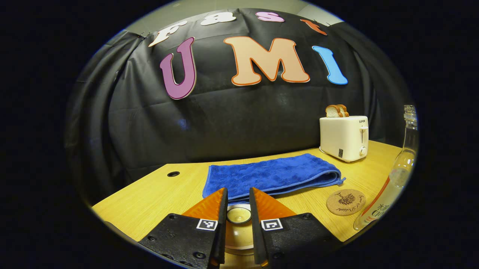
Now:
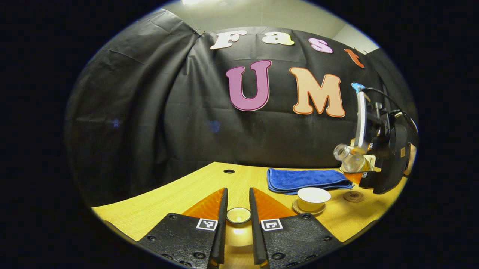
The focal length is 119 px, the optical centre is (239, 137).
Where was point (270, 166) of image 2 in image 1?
[225, 158]
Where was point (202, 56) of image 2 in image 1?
[141, 56]
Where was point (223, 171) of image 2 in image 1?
[167, 174]
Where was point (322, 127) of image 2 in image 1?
[280, 98]
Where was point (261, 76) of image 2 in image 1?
[185, 55]
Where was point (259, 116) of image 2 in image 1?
[195, 100]
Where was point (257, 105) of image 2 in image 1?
[188, 88]
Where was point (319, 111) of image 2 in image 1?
[271, 78]
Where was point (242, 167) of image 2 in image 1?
[192, 166]
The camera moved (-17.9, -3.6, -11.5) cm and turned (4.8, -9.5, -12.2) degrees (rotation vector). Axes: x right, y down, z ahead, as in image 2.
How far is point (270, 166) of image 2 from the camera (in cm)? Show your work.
Match in image 1: (225, 158)
Lens distortion: too large to triangulate
Depth ≈ 63.7 cm
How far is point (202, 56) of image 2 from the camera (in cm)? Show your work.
Match in image 1: (141, 56)
Lens distortion: too large to triangulate
Depth ≈ 65.8 cm
